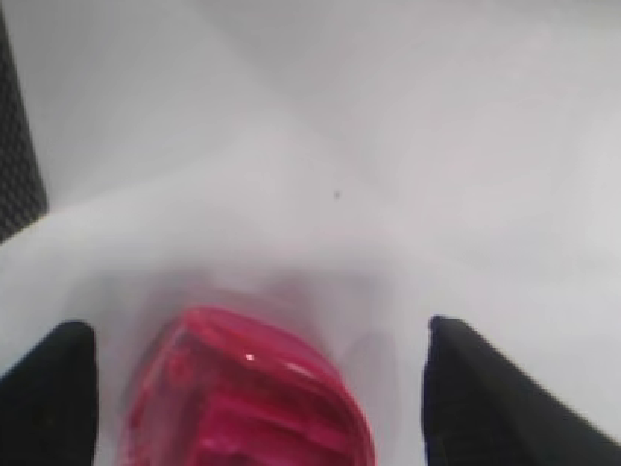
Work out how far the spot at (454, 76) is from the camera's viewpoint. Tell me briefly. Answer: 5.3 in.
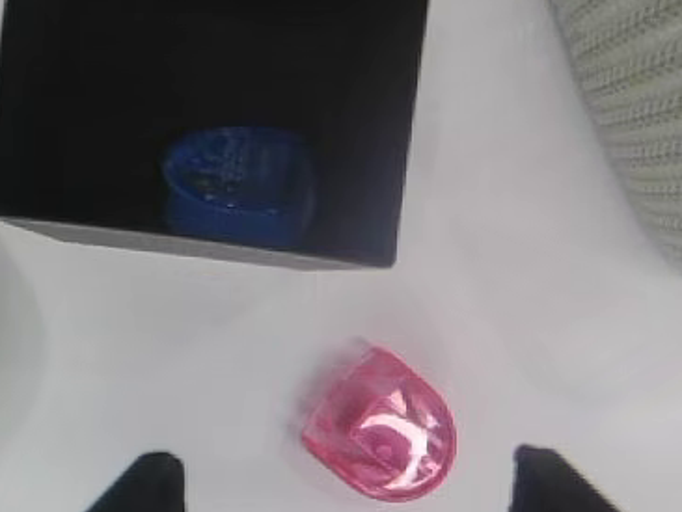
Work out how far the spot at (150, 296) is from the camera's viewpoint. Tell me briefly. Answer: 10.2 in.
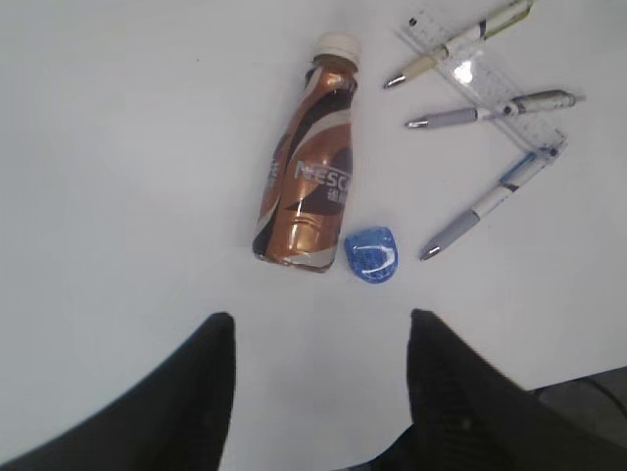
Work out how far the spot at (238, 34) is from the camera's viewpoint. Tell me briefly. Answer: 14.3 in.
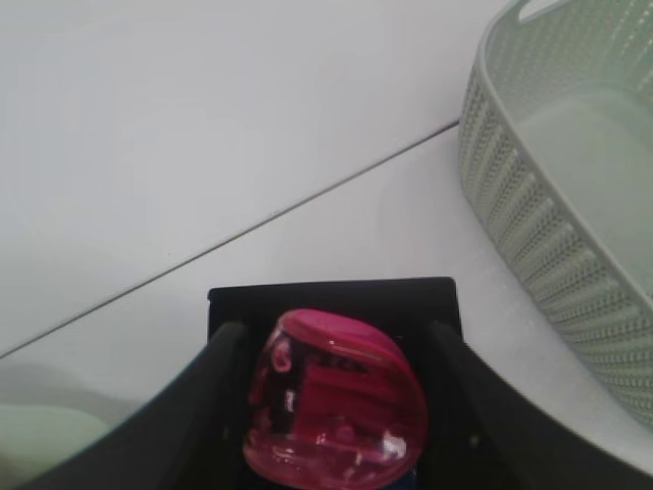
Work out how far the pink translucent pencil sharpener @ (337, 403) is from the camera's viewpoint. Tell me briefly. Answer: 4.2 in.
